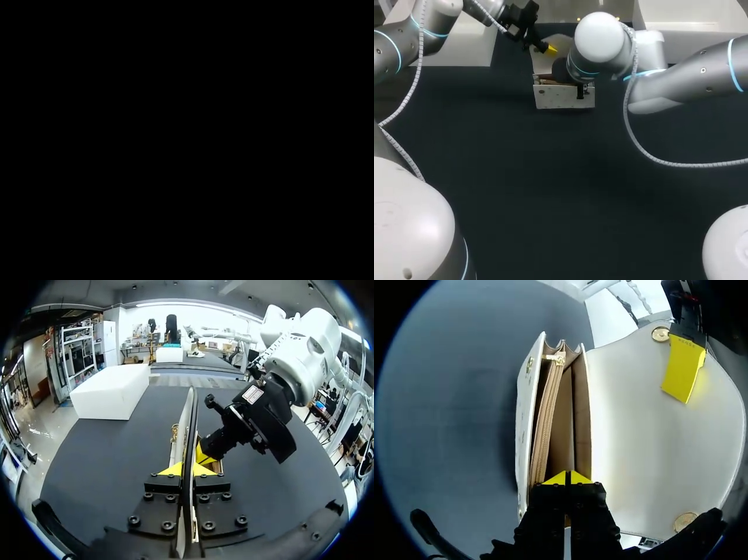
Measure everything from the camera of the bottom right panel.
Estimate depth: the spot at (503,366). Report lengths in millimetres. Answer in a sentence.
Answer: The spot at (503,366) has a depth from the camera of 170 mm.
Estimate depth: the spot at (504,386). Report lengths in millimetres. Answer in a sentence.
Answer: The spot at (504,386) has a depth from the camera of 173 mm.
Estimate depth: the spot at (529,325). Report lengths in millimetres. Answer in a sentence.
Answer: The spot at (529,325) has a depth from the camera of 199 mm.
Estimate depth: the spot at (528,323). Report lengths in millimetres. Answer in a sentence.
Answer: The spot at (528,323) has a depth from the camera of 197 mm.
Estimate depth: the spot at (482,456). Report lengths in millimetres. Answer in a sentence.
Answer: The spot at (482,456) has a depth from the camera of 145 mm.
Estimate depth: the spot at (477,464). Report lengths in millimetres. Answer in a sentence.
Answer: The spot at (477,464) has a depth from the camera of 137 mm.
